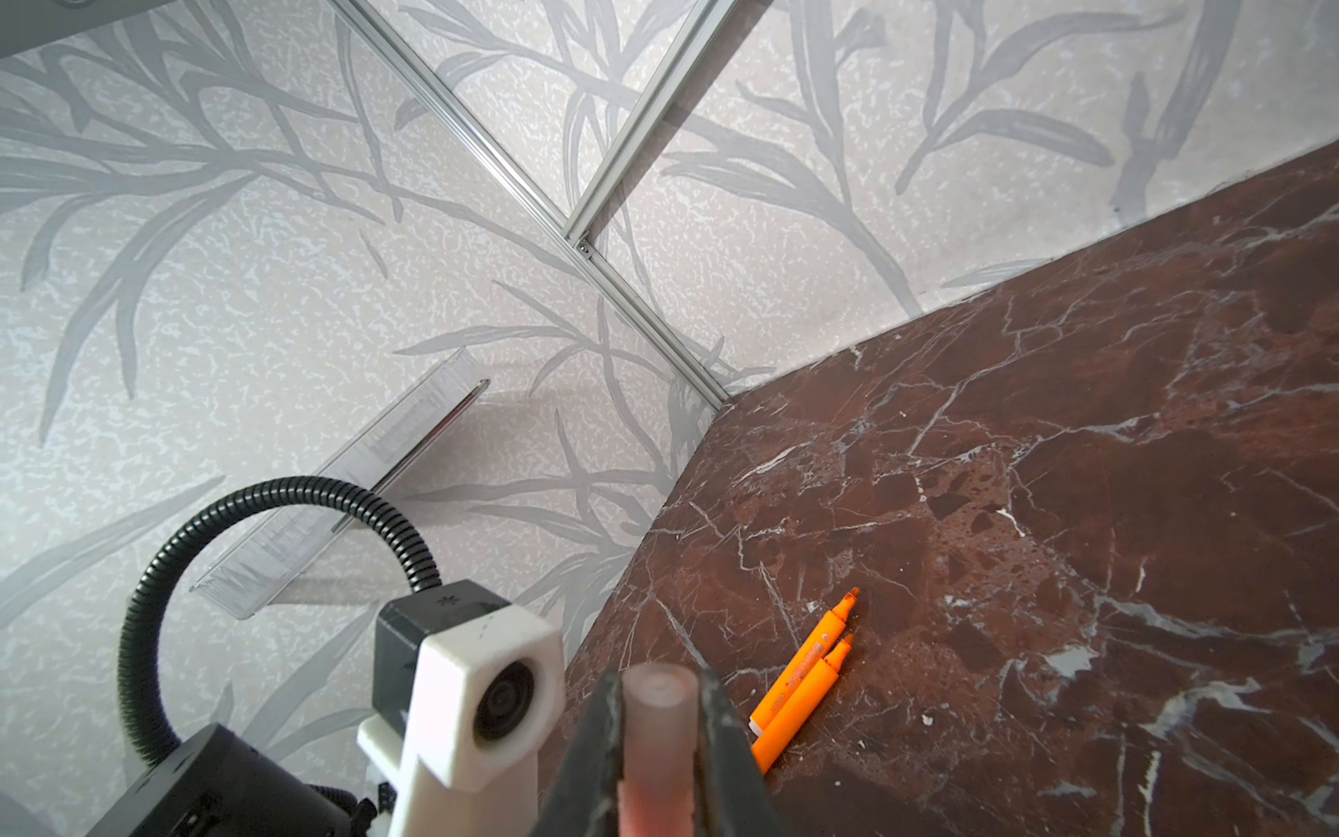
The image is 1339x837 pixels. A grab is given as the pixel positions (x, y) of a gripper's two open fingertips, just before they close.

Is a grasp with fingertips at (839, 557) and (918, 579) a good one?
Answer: No

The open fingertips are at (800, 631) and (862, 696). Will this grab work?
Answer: Yes

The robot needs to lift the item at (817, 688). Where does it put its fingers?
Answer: [[799, 640], [844, 712]]

